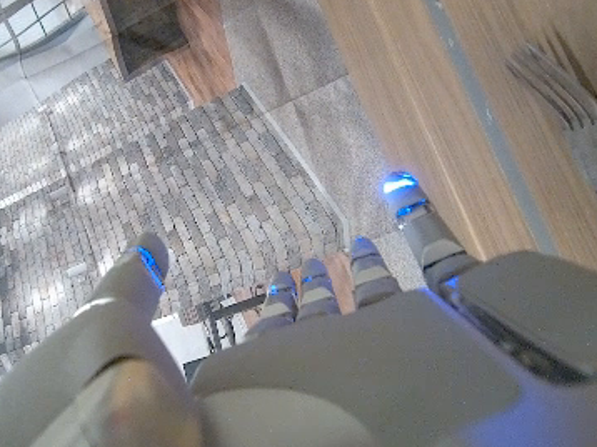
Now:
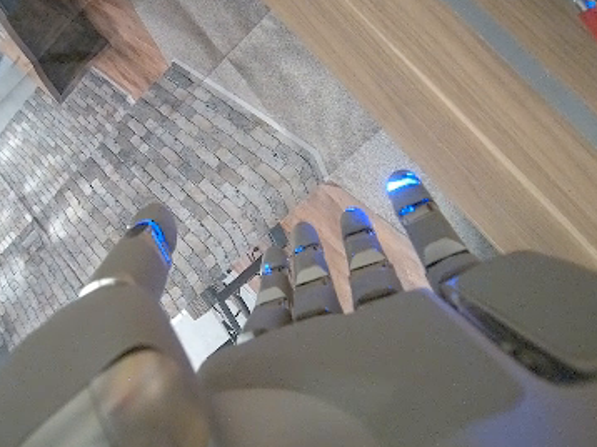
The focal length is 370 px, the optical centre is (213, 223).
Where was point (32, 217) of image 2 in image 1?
[66, 174]
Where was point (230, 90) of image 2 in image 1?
[286, 133]
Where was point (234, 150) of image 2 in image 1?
[270, 189]
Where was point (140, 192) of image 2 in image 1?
[172, 192]
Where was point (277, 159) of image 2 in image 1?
[308, 213]
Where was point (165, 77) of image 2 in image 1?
[230, 96]
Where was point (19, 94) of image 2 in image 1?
[90, 57]
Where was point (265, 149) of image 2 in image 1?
[300, 199]
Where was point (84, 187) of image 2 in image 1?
[122, 166]
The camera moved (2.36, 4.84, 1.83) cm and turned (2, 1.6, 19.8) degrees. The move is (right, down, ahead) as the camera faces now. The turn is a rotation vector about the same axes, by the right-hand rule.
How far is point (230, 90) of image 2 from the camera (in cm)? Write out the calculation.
Same point in image 1: (286, 133)
Lens distortion: small, but non-square pixels can throw off triangulation
Depth by eye ≈ 55.2 cm
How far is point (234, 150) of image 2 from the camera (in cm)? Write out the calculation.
Same point in image 1: (270, 189)
Lens distortion: small, but non-square pixels can throw off triangulation
Depth by eye ≈ 56.3 cm
